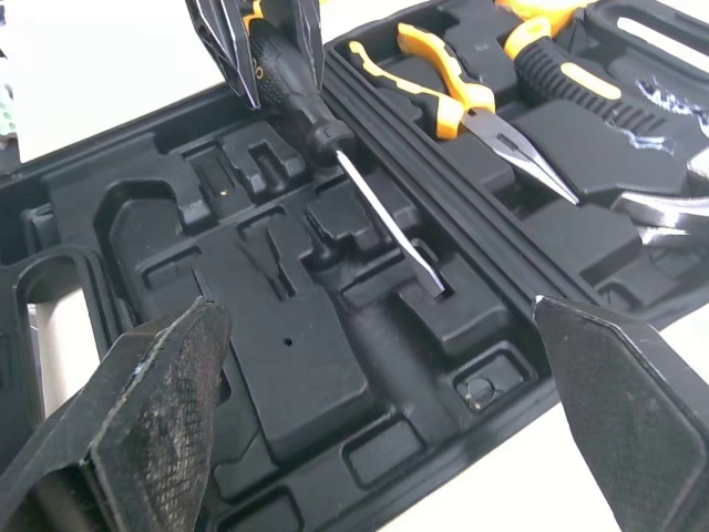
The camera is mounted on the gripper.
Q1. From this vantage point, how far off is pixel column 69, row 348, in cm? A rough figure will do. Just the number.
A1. 19

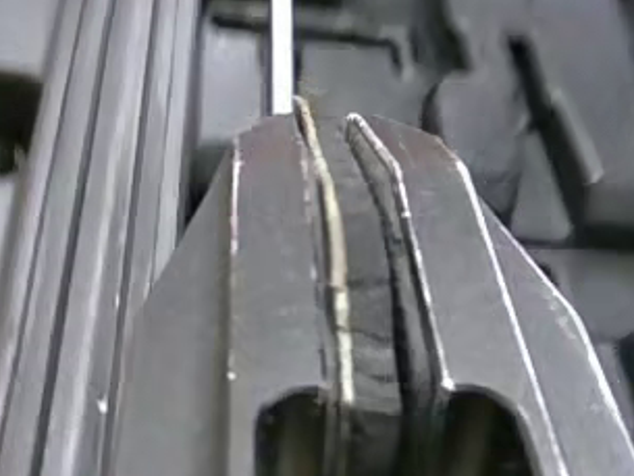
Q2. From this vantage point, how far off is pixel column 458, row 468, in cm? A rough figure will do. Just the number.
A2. 6

